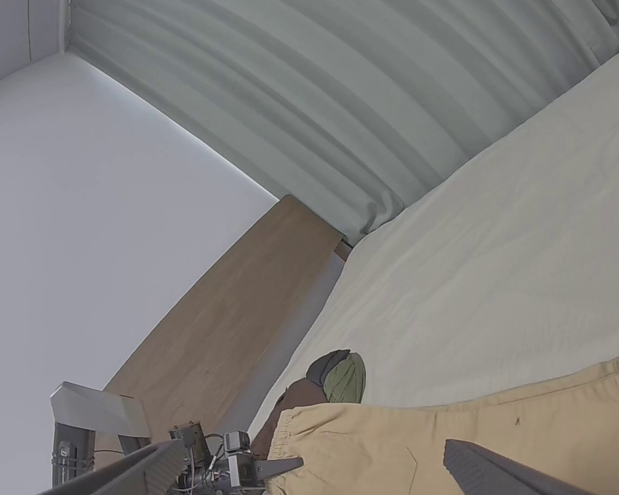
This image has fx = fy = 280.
More than 2 metres between the camera and the spot at 382,162? Answer yes or no.
Answer: No
How far are the spot at 114,139 and the spot at 130,211 from each other? Answer in a sentence.
Answer: The direct distance between the spot at 114,139 and the spot at 130,211 works out to 0.50 metres.
What's the distance from my viewpoint to the spot at 97,210? Answer in a sentence.
Answer: The estimated depth of the spot at 97,210 from the camera is 1.11 metres.
Need depth of the spot at 166,150 from the camera. Answer in a sentence.
Answer: The spot at 166,150 sits 1.44 metres from the camera.
Please compute the straight-line distance between the spot at 382,162 and the spot at 236,263. Answer in a sentence.
Answer: Between the spot at 382,162 and the spot at 236,263, the distance is 0.78 metres.
What distance separates the spot at 272,294 from the camera? Answer in a sentence.
Answer: The spot at 272,294 sits 1.21 metres from the camera.
So how far is the spot at 97,210 from the spot at 166,150? Answer in a sentence.
Answer: A string stretched from the spot at 97,210 to the spot at 166,150 would measure 0.51 metres.
